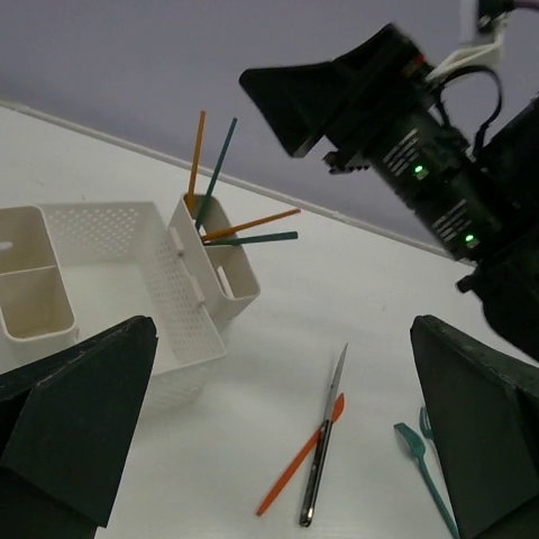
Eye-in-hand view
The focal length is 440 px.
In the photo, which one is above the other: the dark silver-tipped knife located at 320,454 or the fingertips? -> The fingertips
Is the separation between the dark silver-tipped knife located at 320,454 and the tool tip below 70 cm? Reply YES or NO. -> YES
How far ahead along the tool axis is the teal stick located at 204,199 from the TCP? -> 25.7 cm
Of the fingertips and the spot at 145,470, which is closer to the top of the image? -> The fingertips
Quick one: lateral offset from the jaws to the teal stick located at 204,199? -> Left by 8.9 cm
